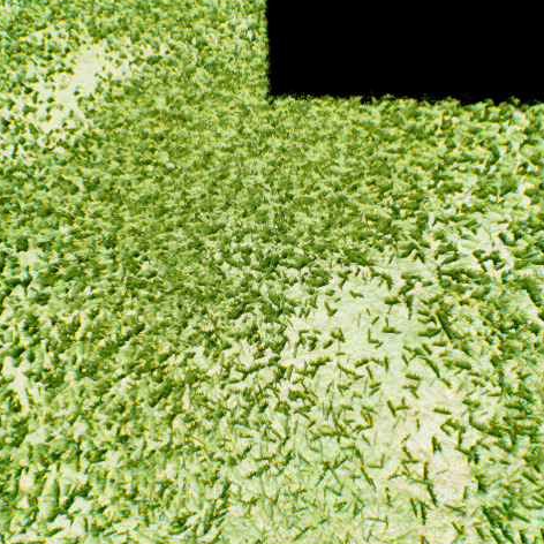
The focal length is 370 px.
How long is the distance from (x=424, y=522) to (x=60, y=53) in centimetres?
729

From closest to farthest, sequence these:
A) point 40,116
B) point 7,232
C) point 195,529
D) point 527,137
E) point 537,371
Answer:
point 195,529, point 537,371, point 527,137, point 7,232, point 40,116

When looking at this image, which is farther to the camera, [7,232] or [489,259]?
[7,232]

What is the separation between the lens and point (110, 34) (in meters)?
5.67

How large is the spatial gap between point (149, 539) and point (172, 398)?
750 millimetres

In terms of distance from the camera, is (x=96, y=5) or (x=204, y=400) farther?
(x=96, y=5)

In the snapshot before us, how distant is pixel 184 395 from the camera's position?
2.53 metres

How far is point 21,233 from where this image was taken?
3566mm

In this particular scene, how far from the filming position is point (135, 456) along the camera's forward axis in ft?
7.69

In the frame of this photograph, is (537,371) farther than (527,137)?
No

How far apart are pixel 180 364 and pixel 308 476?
1.10 metres

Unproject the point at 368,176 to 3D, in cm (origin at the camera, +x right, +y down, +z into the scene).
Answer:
(86, -85, 327)

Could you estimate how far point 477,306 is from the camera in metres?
2.57

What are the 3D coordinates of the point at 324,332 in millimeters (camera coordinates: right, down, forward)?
(370, 425, 2629)

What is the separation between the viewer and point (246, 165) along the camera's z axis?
360 centimetres

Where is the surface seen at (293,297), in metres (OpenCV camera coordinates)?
(0.16, 0.19, 2.73)

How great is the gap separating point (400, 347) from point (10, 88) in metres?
6.18

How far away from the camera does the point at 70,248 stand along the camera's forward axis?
3.30 m

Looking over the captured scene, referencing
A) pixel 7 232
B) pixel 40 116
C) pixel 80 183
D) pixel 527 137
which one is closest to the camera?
pixel 527 137

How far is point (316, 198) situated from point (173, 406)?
2.01 meters

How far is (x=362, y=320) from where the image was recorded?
8.64ft

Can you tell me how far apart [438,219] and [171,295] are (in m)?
2.23

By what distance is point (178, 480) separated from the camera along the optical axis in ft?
7.45
